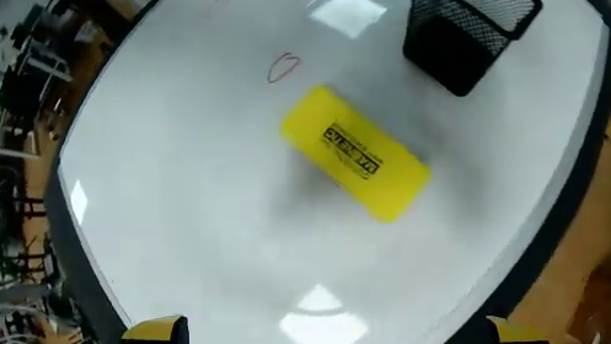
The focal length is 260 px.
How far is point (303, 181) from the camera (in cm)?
20.7
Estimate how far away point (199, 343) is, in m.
0.216
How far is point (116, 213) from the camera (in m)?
0.235
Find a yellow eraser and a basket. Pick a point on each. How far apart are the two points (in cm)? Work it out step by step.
Yellow eraser: at (337, 139), depth ≈ 17.9 cm
Basket: at (469, 7), depth ≈ 10.4 cm
Difference in the image plane ≈ 10.5 cm
Depth difference = 17.9 − 10.4 = 7.5 cm
Total distance = √(difference in the image plane² + depth difference²) = √(10.5² + 7.5²) = 12.9 cm
